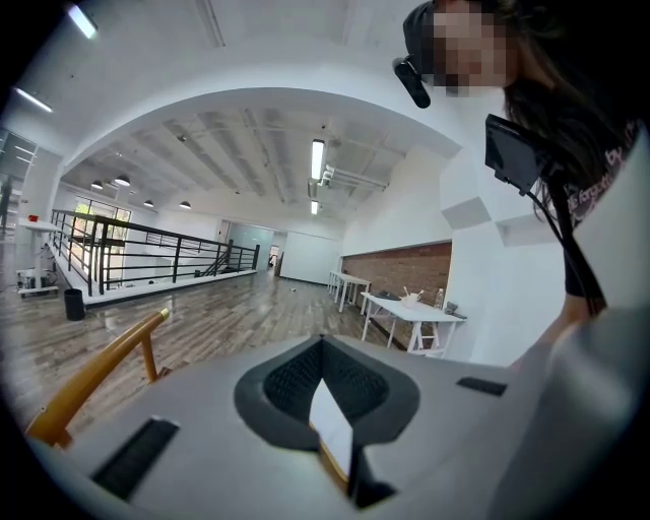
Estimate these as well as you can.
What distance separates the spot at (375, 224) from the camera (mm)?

3252 millimetres

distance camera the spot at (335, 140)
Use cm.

205.8 centimetres

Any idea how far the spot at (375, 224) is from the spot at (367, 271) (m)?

1.140 metres

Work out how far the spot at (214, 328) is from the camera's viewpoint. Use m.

1.459 metres

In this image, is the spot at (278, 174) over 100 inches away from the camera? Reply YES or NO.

YES

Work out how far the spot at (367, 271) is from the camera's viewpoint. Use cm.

364.9 centimetres

